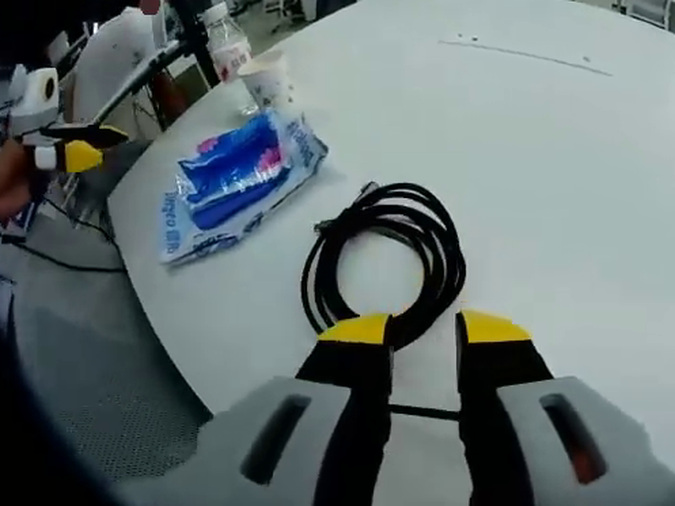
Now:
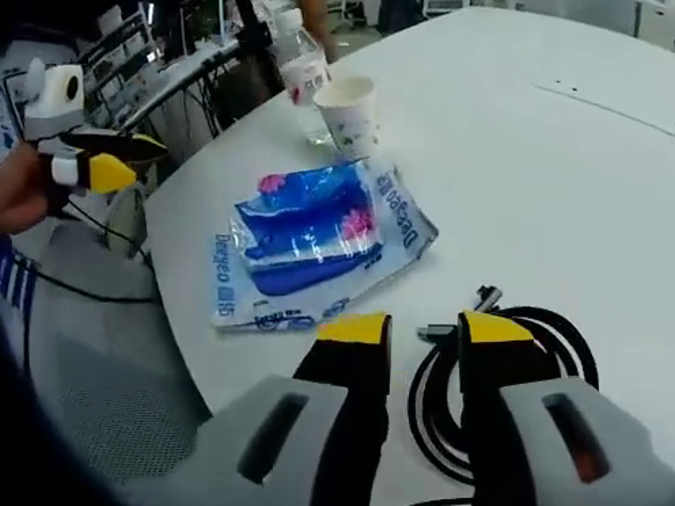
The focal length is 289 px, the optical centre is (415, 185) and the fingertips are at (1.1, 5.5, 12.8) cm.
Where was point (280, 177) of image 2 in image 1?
[214, 139]
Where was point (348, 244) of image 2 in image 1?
[263, 174]
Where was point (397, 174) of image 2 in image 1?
[304, 118]
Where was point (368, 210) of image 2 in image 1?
[278, 146]
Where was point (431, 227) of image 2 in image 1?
[322, 146]
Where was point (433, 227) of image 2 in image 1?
[324, 145]
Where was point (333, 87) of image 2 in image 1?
[253, 61]
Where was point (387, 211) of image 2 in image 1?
[293, 145]
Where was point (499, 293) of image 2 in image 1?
[374, 184]
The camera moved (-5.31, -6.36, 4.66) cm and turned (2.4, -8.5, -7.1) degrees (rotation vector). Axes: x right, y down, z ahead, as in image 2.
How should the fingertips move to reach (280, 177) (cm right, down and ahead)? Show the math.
In image 1: (214, 139)
Lens distortion: too large to triangulate
Depth by eye ≈ 27.9 cm
Right of the camera ≈ -14.2 cm
Down from the camera ≈ -0.9 cm
Offset = (right, down, depth) - fingertips = (-14.2, -0.9, 27.9) - (1.1, 5.5, 12.8) = (-15.3, -6.4, 15.1) cm
Would the fingertips close on that exact spot? no
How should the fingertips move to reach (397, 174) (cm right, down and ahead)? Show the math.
In image 1: (304, 118)
Lens distortion: too large to triangulate
Depth by eye ≈ 27.1 cm
Right of the camera = (x - centre x) × depth / focal length = (397 - 415) × 27.1 / 289 = -1.7 cm
Down from the camera = (y - centre y) × depth / focal length = (174 - 185) × 27.1 / 289 = -1.0 cm
Offset = (right, down, depth) - fingertips = (-1.7, -1.0, 27.1) - (1.1, 5.5, 12.8) = (-2.8, -6.5, 14.3) cm
Would the fingertips close on that exact spot? no
